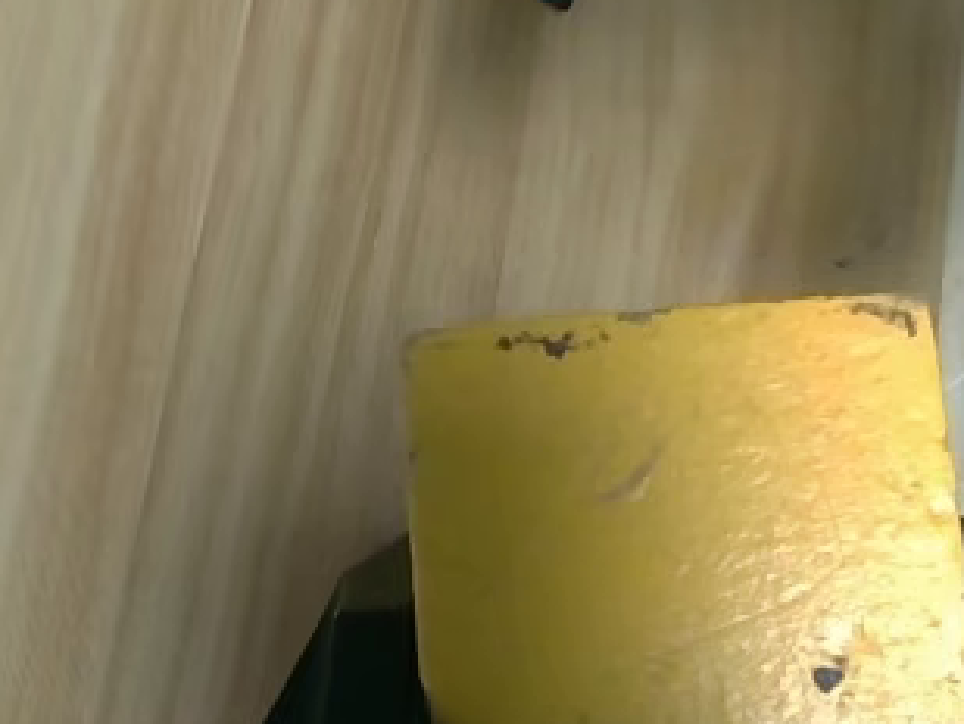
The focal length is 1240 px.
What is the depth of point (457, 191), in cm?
23.0
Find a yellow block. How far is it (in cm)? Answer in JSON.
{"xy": [691, 547], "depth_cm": 9.9}
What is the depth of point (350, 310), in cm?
22.6
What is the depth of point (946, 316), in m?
0.223
